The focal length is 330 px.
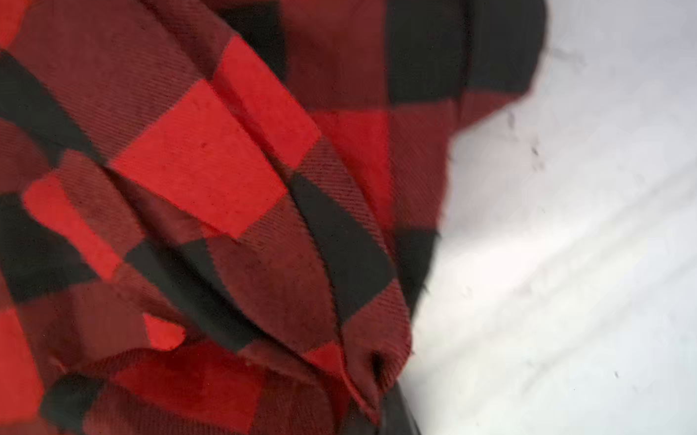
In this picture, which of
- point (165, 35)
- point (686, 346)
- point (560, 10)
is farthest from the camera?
point (686, 346)

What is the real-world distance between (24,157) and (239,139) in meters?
0.086

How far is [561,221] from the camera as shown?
14.9cm

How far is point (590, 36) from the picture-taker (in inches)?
5.42

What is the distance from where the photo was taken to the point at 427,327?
15.5 centimetres

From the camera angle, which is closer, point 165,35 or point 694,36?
point 165,35

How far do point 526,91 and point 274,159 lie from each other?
0.107 metres

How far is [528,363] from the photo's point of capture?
15.9 cm

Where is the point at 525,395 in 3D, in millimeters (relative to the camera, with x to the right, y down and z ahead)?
(89, 84, 161)

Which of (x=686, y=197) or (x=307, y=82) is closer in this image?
(x=307, y=82)

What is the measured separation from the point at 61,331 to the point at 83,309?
12mm

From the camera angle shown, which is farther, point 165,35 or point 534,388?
point 534,388

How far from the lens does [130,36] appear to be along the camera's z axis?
0.106 metres

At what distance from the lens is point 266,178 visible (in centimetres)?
11.2

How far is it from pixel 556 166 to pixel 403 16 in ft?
0.305

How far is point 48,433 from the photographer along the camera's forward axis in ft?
0.495

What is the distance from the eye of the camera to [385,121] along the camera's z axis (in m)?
0.125

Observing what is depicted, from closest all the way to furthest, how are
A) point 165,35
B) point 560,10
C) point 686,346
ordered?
1. point 165,35
2. point 560,10
3. point 686,346

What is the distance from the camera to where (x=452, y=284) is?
6.01 inches

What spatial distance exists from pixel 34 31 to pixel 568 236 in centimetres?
21.6

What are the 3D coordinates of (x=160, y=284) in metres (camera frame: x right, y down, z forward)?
(-0.065, 0.022, 0.123)

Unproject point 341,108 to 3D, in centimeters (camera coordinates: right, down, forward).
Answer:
(-0.2, -3.9, 12.4)

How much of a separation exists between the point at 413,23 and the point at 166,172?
0.321 feet
